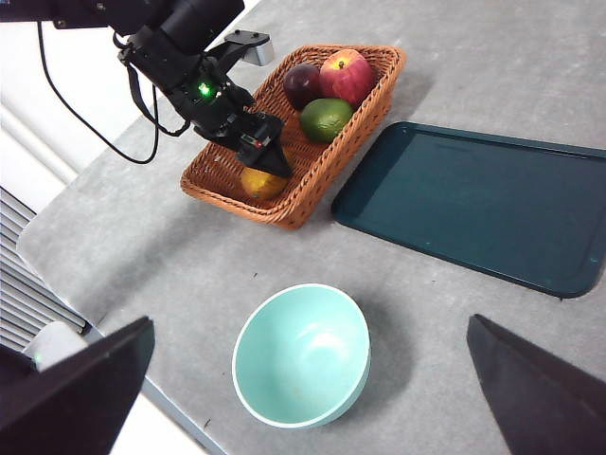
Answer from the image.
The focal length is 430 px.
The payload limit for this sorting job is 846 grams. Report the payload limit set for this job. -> 846 grams
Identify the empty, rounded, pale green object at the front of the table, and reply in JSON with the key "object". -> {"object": "bowl"}
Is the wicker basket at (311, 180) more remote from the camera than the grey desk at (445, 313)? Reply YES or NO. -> YES
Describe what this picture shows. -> A black robot arm reaches into a woven basket of fruit-like items on a grey tabletop that also holds a light green bowl and a dark flat tray.
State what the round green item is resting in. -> The round green item is in the brown woven basket.
